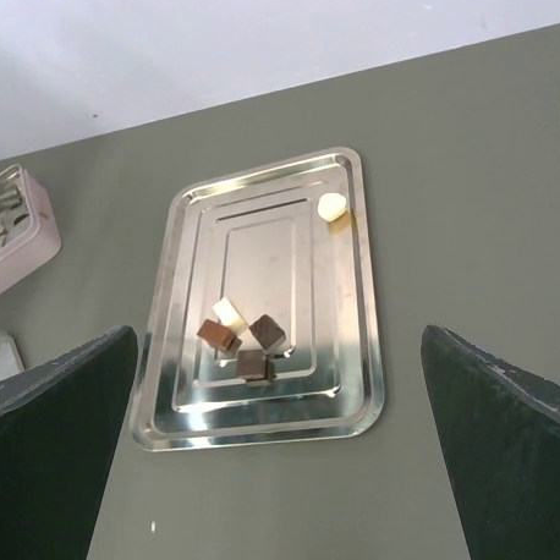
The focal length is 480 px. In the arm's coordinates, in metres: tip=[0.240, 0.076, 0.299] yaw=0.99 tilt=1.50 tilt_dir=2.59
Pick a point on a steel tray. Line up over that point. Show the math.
Steel tray: at (247, 239)
Spot straight below the gripper: (408, 502)
Offset right in the image ≈ -0.147 m
Offset up in the image ≈ 0.297 m
Image right, in the arm's axes = (cos(yaw), sin(yaw)) = (cos(0.99), sin(0.99)) = (0.549, 0.836)
Image up, in the arm's axes = (-sin(yaw), cos(yaw)) = (-0.836, 0.549)
Move = offset right × image right + offset up × image up = -0.147 × (0.549, 0.836) + 0.297 × (-0.836, 0.549) = (-0.329, 0.040) m
New position = tip + move = (0.240, 0.076) + (-0.329, 0.040) = (-0.089, 0.116) m
Distance to move = √((-0.329)² + 0.040²) = 0.331 m
Lined up already (within 0.02 m)? 0.331 ≥ 0.02, so no
